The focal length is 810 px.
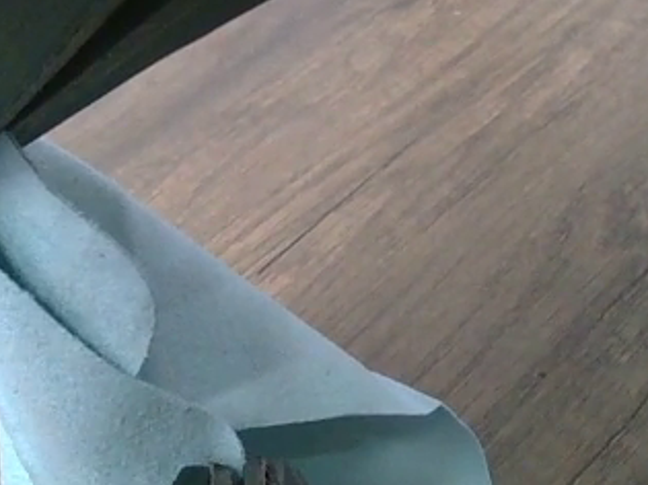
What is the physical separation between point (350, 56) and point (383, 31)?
0.070ft

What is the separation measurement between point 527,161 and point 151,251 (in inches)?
6.26

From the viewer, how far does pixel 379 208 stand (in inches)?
10.03

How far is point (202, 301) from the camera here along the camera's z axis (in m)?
0.113

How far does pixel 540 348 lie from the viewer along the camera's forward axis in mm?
183

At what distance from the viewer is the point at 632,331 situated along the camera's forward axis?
0.176 meters

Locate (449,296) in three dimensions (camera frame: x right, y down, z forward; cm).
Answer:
(3.1, 1.3, 20.8)

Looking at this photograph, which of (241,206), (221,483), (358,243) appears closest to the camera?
(221,483)

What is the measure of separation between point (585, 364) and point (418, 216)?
79mm

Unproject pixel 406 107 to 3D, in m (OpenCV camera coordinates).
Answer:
(0.030, -0.050, 0.302)

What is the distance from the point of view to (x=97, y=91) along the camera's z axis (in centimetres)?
7.5

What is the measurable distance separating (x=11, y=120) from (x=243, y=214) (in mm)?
210

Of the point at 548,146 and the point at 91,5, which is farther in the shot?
the point at 548,146

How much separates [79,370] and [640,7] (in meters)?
0.263

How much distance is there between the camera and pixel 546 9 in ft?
1.052

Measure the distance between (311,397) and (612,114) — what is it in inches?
6.31

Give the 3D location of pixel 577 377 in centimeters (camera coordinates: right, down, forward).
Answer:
(5.1, 2.7, 17.3)

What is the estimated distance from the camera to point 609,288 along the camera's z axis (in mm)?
188

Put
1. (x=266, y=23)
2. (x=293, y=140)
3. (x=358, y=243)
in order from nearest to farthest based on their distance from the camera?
(x=358, y=243) < (x=293, y=140) < (x=266, y=23)

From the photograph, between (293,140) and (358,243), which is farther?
(293,140)

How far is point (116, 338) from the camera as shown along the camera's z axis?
0.086 meters

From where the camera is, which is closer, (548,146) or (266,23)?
(548,146)

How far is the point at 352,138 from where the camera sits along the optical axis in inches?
11.84
